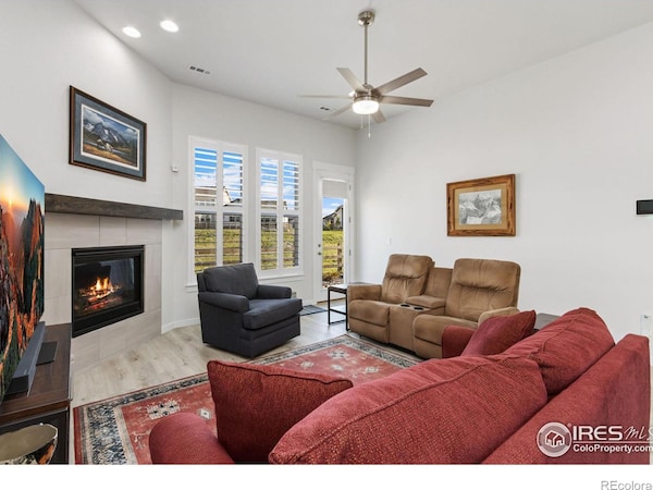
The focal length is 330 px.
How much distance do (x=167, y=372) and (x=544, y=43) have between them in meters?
4.95

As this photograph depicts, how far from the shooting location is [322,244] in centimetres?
605

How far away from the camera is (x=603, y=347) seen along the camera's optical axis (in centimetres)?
114

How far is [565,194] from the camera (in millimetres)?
3727

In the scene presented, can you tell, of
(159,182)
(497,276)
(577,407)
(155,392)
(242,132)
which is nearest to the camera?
(577,407)

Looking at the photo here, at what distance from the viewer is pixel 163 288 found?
4221 mm

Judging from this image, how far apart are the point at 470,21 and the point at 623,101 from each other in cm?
174

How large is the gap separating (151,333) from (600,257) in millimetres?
5037

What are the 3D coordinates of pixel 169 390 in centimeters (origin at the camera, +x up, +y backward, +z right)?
(-115, -259, -124)

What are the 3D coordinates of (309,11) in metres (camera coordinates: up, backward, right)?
(2.09, -2.95, -0.15)

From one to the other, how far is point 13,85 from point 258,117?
10.2 ft

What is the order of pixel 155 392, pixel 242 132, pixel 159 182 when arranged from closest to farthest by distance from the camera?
1. pixel 155 392
2. pixel 159 182
3. pixel 242 132

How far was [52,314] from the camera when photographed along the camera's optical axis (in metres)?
2.72

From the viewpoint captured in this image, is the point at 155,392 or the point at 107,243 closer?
the point at 155,392

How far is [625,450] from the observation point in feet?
2.92

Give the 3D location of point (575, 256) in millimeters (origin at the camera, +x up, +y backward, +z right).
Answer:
(-125, -3652, 2723)

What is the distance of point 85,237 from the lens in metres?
3.04

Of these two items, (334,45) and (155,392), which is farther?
(334,45)

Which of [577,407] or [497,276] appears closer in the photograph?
[577,407]

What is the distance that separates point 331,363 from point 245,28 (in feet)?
11.1

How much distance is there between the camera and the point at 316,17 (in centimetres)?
305

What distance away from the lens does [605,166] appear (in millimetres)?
3431

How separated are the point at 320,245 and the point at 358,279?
3.66 feet
